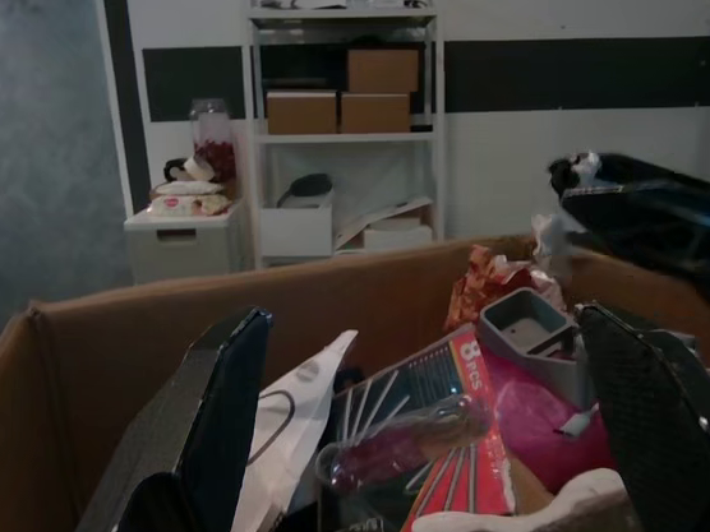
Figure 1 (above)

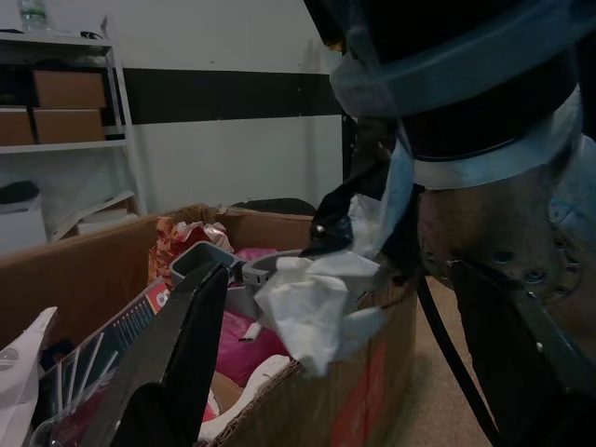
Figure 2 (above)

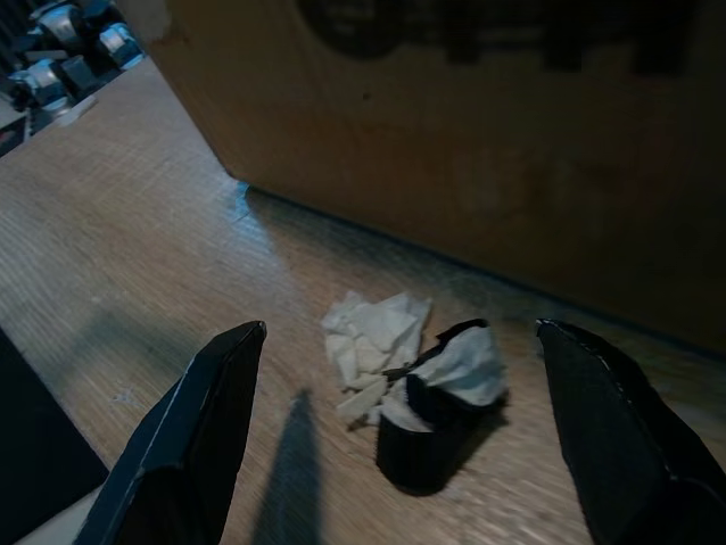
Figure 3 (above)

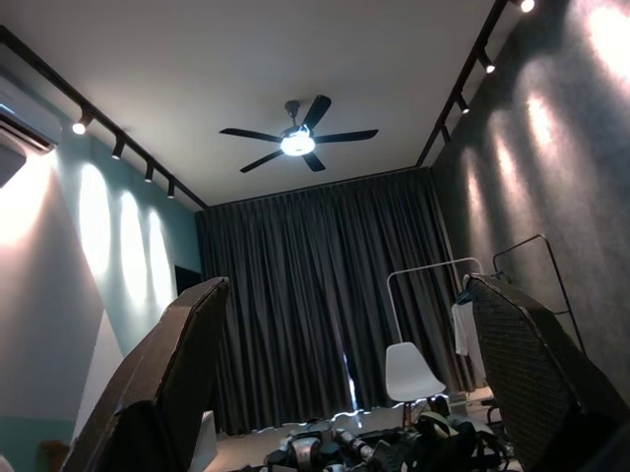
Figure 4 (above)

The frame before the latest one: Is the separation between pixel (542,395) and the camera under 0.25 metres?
Yes.
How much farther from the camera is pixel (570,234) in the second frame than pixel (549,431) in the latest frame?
0.039 metres.
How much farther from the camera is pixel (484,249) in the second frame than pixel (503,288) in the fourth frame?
0.023 metres.
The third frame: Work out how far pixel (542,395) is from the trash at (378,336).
0.046 metres.
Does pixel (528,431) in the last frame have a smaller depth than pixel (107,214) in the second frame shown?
Yes.
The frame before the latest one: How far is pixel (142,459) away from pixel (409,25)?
0.092 metres.
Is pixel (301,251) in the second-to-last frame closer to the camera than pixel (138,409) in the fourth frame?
No.
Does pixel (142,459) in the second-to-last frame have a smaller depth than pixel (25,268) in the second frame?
Yes.
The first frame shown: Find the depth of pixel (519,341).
0.325 metres.
